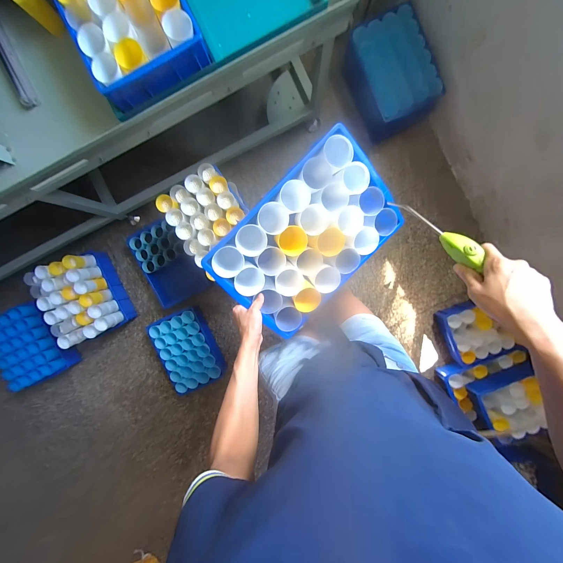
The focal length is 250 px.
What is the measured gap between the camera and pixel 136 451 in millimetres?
1316

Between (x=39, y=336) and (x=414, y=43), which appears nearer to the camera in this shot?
(x=414, y=43)

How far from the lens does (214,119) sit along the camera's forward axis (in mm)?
1192

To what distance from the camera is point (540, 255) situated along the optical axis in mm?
990

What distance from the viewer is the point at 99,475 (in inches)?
54.39

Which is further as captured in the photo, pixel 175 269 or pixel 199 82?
pixel 175 269

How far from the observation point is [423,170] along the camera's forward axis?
1191mm

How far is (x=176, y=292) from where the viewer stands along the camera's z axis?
123.2cm

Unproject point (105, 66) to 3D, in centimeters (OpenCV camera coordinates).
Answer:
(-39.9, -48.7, 56.1)

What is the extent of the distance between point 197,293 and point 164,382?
51.1 cm

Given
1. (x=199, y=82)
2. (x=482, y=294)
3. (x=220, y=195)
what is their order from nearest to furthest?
(x=482, y=294)
(x=199, y=82)
(x=220, y=195)

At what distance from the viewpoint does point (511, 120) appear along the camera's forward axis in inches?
35.19

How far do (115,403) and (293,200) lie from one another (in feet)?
4.823

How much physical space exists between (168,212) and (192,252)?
0.159 metres

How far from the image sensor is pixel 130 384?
132.4cm

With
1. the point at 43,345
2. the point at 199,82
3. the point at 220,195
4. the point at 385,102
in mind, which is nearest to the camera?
the point at 199,82

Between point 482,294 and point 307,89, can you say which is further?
point 307,89

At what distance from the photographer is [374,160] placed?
1.222m

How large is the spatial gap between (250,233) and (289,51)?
0.564m

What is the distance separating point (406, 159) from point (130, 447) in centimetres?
203.0

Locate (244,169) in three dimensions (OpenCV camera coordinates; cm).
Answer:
(-18.4, -55.4, 122.6)

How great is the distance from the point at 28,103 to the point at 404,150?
139.6 cm

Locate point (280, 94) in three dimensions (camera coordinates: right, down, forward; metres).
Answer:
(-0.002, -0.814, 1.075)
